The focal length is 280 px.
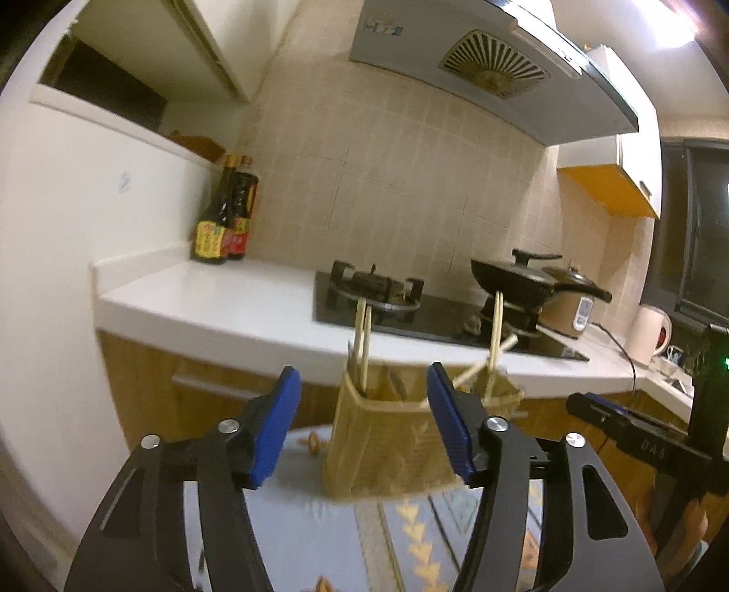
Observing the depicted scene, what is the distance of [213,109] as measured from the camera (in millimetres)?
664

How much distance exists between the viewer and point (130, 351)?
303 mm

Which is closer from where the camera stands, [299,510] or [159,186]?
[299,510]

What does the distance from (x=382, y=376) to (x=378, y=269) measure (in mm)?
696

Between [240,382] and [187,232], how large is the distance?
1.481 ft

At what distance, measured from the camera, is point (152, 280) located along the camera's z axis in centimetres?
39.6

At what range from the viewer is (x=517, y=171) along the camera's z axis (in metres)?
0.925

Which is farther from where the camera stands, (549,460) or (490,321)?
(490,321)

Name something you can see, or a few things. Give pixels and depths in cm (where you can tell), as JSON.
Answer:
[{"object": "bench", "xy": [219, 296], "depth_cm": 41.9}, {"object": "holder", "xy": [387, 437], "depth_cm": 21.7}, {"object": "pan", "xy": [515, 278], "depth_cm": 64.5}, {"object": "kettle", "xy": [649, 334]}, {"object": "cloth", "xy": [319, 524], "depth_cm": 20.9}]

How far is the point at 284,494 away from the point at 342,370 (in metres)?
0.172

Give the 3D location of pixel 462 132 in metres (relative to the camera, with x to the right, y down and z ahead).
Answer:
(0.357, -0.623, 0.852)

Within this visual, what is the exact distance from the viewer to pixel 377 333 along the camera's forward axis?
44.3 centimetres

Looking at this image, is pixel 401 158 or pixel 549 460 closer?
pixel 549 460

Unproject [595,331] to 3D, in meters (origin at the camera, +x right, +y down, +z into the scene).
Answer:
(1.204, 0.155, 1.097)

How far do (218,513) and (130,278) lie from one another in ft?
1.600

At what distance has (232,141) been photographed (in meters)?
0.717

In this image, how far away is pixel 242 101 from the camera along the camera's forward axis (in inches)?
26.46

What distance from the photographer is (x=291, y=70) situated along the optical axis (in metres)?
0.692
